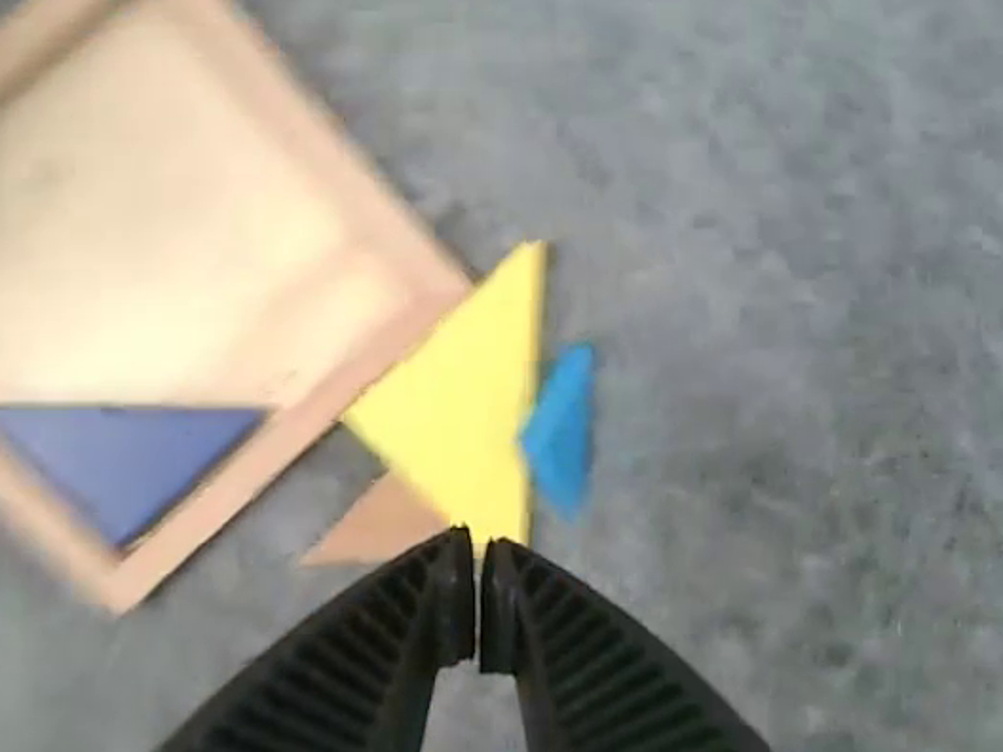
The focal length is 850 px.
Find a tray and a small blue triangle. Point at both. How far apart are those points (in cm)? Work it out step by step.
Tray: pixel (327, 137), depth: about 21.7 cm
Small blue triangle: pixel (565, 432), depth: about 22.9 cm
Gap across the image: about 9.6 cm
Depth gap = 22.9 - 21.7 = 1.2 cm
Distance = sqrt(gap across the image^2 + depth gap^2) = sqrt(9.6^2 + 1.2^2) = 9.7 cm
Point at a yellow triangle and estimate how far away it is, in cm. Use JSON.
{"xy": [472, 413], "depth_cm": 22.9}
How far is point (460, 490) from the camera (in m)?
0.230
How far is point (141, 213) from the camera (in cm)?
21.6
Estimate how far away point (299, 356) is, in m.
0.225
